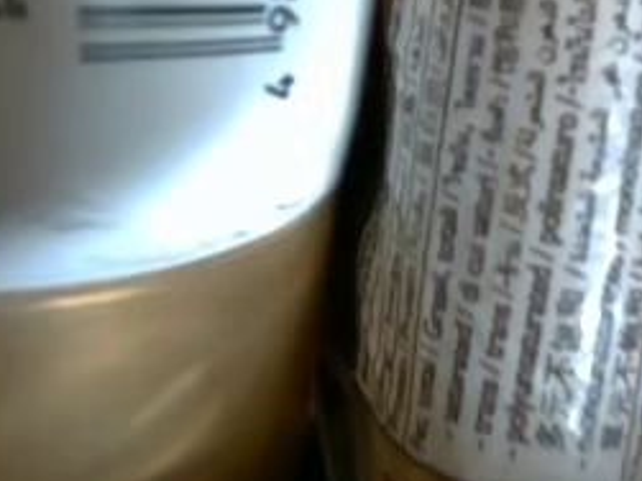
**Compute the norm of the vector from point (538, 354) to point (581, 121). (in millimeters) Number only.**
17

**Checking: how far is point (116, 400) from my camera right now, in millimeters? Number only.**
64

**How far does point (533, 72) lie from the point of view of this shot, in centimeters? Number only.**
5.5

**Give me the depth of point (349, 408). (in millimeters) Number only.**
70

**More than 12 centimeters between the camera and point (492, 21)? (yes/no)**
no

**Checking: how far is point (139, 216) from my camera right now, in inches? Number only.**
2.4

